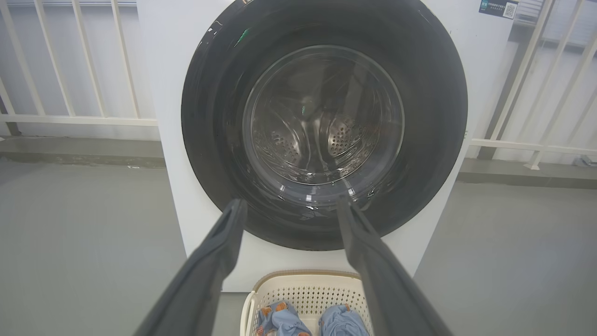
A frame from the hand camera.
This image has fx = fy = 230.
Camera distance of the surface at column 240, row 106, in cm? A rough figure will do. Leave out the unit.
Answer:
40
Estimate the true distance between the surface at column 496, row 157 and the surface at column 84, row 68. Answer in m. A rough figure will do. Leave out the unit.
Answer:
2.41
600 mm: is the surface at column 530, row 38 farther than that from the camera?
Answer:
yep
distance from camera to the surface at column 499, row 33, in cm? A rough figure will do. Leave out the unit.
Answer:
36
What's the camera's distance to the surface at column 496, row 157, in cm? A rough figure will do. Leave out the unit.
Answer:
150
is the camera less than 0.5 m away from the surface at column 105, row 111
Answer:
nope
